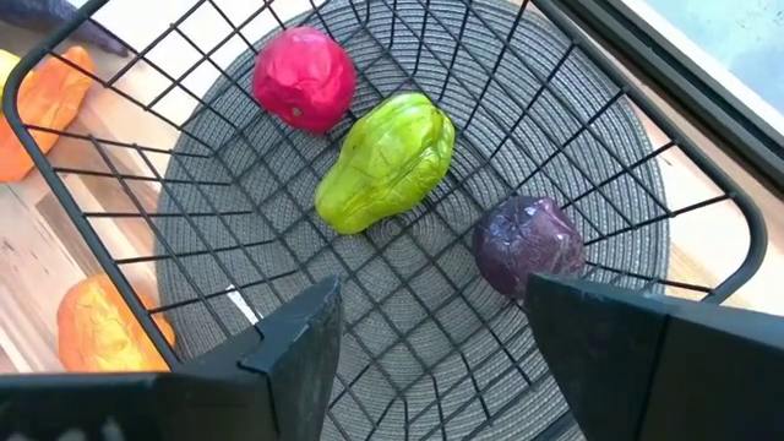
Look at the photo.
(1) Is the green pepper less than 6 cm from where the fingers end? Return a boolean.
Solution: False
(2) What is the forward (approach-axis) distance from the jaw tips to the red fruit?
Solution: 16.9 cm.
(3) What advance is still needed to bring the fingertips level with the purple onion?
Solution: 11.2 cm.
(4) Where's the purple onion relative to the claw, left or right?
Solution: Right.
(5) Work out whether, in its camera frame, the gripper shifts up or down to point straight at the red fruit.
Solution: Up.
